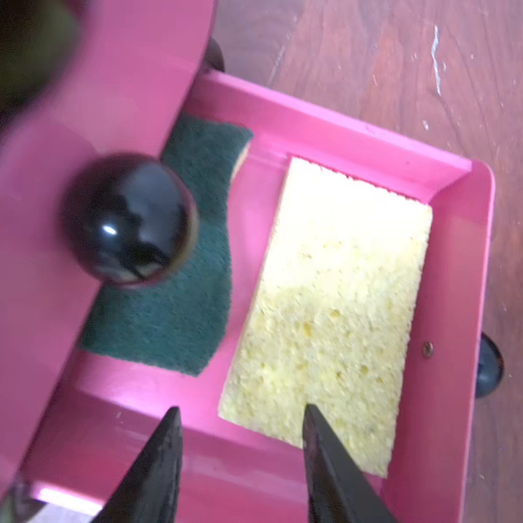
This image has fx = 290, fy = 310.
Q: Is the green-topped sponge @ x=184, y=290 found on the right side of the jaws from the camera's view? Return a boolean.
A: false
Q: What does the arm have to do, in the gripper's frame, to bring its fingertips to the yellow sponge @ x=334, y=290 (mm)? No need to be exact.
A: The gripper-frame move from the fingertips to the yellow sponge @ x=334, y=290 is 42 mm right, 13 mm up and 55 mm forward.
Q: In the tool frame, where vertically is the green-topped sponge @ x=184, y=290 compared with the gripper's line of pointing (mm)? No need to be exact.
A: In gripper coordinates, the vertical delta from the gripper's pointing axis to the green-topped sponge @ x=184, y=290 is 19 mm up.
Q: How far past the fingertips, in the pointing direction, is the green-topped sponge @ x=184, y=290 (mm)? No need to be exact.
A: Only counting the approach direction, the green-topped sponge @ x=184, y=290 is forward of the fingertip plane by 44 mm.
